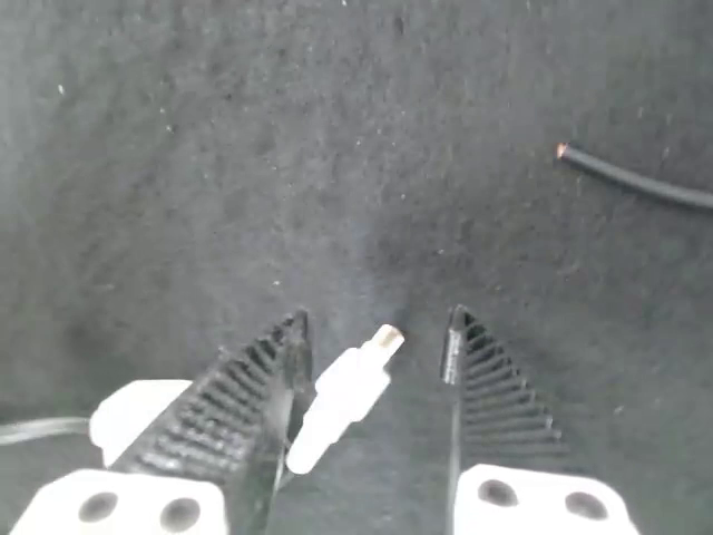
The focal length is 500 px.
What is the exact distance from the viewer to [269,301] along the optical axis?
149 mm

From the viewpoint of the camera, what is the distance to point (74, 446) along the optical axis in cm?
17.0

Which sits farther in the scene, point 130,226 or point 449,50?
point 130,226

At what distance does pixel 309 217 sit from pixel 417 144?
0.036 m

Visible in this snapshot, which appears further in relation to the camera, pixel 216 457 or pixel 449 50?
pixel 449 50

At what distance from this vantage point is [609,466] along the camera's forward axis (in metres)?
0.142

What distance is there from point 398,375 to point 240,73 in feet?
0.312

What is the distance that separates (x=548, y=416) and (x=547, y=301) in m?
0.049

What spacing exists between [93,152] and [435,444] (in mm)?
132

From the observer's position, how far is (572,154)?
5.06 inches

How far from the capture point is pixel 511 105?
12.9cm

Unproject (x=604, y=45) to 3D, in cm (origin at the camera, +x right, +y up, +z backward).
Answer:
(6.2, 5.2, -12.3)

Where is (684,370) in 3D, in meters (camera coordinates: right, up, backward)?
(0.088, -0.029, -0.134)

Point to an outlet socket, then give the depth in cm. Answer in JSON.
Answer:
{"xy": [134, 409], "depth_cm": 15.6}

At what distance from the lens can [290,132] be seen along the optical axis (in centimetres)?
13.9

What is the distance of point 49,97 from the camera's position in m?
0.148

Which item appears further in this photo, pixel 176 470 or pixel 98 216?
pixel 98 216

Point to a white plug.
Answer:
[339, 396]

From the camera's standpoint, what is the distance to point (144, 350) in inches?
6.25
